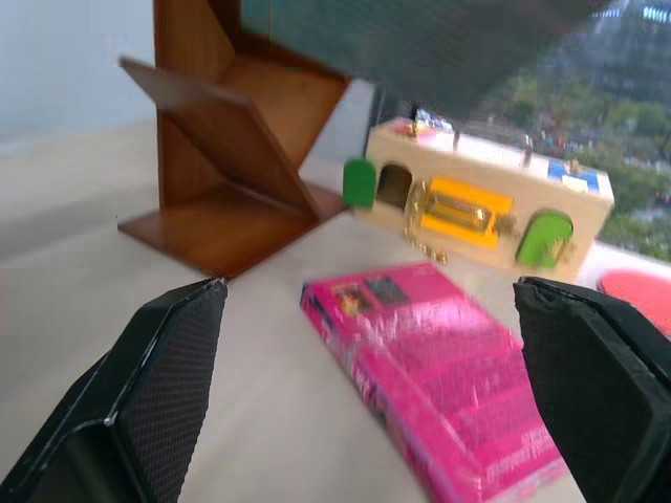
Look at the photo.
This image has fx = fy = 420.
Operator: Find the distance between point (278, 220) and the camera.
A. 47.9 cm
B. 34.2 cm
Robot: A
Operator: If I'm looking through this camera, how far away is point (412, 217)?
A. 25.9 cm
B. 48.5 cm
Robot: B
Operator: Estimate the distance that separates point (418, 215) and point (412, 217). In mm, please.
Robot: 8 mm.
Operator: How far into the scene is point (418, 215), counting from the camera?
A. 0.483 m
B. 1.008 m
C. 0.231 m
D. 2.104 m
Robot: A
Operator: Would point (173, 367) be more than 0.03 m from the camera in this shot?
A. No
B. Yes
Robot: B
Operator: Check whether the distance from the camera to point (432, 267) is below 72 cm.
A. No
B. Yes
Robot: B
